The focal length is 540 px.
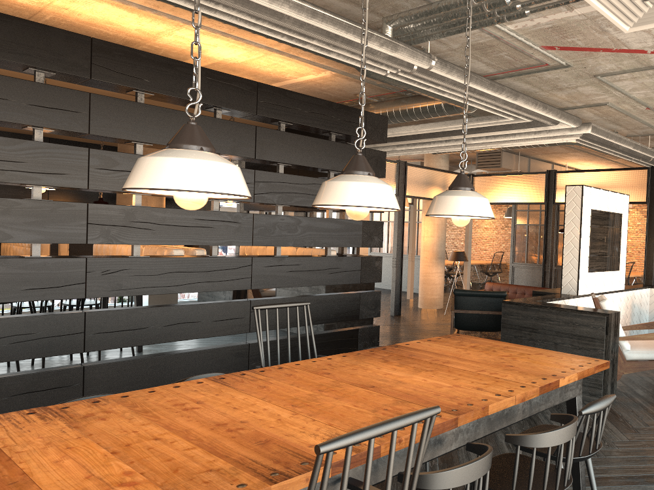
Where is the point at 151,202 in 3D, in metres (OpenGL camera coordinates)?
(-1.97, 0.50, -7.45)

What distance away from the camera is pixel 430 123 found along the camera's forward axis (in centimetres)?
642

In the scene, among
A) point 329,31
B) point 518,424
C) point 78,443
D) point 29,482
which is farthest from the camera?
point 518,424

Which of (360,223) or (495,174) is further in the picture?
(495,174)

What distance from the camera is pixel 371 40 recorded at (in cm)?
369

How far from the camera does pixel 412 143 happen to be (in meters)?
7.84

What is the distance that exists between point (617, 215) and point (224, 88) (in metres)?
4.70

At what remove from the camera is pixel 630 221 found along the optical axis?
12483 mm

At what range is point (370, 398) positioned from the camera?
2.24 metres

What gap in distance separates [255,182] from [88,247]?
231 inches

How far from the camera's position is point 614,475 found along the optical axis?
300 centimetres

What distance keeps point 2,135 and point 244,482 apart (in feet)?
30.6

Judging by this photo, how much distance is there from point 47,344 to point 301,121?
8.69 ft

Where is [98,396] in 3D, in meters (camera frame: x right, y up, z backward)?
(-0.90, -0.64, -2.67)

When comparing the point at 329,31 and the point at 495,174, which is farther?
the point at 495,174

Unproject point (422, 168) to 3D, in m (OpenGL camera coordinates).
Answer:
(1.70, 1.41, -10.06)

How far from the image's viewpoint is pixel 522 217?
11016mm

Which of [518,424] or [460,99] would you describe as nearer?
[518,424]

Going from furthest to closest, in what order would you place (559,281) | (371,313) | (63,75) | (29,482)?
1. (559,281)
2. (371,313)
3. (63,75)
4. (29,482)

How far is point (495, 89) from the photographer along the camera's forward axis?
14.7 ft

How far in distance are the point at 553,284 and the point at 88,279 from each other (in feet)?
27.5

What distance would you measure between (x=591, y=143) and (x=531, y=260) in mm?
4891

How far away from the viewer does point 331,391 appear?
7.76ft
